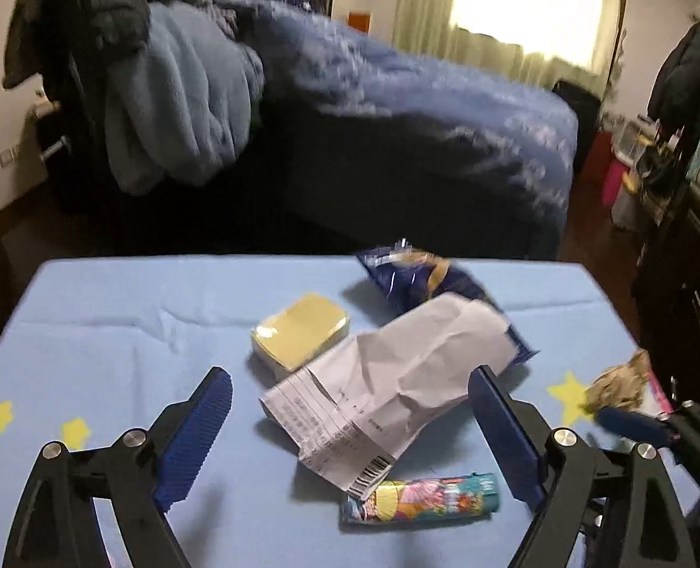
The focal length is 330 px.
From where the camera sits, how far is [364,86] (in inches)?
21.89

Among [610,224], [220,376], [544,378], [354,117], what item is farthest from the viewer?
[610,224]

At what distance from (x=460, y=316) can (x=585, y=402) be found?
5.52 inches

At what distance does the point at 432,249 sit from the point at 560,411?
45.9 cm

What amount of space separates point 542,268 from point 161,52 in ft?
1.956

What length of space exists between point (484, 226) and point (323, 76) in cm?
42.3

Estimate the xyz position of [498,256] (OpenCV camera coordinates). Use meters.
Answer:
(0.257, -0.048, 0.526)

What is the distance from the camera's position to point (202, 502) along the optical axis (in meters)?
0.121

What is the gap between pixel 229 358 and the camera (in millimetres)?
184

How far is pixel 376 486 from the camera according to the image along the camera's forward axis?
13.1 centimetres

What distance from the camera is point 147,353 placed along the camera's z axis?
0.175 meters

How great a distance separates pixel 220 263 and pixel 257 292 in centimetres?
4.4

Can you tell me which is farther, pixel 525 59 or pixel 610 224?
pixel 525 59

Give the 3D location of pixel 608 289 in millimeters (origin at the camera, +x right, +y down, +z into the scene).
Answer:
(1145, 30, 1119)

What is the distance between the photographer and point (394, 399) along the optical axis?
0.435ft

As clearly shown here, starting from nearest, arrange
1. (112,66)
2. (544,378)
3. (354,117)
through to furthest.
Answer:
(544,378) < (112,66) < (354,117)

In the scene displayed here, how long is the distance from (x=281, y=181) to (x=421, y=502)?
741mm

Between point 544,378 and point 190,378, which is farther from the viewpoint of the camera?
point 544,378

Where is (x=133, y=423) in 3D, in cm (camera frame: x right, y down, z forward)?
(-12.0, 7.8, 14.1)

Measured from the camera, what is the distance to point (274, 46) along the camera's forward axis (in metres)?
0.542

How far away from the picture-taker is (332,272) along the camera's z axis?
249 millimetres

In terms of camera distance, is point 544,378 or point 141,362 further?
point 544,378

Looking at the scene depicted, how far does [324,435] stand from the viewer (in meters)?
0.132
